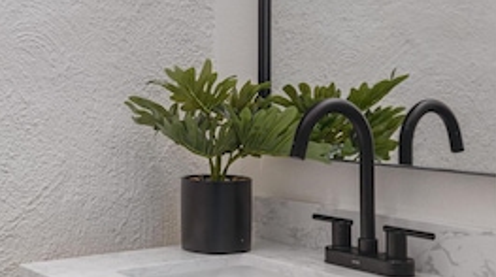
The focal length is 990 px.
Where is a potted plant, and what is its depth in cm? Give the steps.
Location: (221, 146)
Endpoints: (208, 61), (227, 253)
Span in the image = sqrt((227 - 208)^2 + (253 - 61)^2) = 193 px
True span: about 32.2 cm
Depth = focal length * true span / span in the image = 990 * 32.2 / 193 = 165.2 cm
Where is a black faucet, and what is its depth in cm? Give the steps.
Location: (342, 225)
Endpoints: (325, 100), (383, 274)
Span in the image = sqrt((383 - 325)^2 + (274 - 100)^2) = 183 px
True span: about 27.9 cm
Depth = focal length * true span / span in the image = 990 * 27.9 / 183 = 150.9 cm
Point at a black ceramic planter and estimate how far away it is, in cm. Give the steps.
Location: (215, 215)
Endpoints: (206, 176), (223, 253)
Span in the image = sqrt((223 - 206)^2 + (253 - 176)^2) = 79 px
True span: about 13.2 cm
Depth = focal length * true span / span in the image = 990 * 13.2 / 79 = 165.4 cm
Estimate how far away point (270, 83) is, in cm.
180.5
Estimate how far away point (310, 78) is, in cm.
174.0
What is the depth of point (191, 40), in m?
1.872
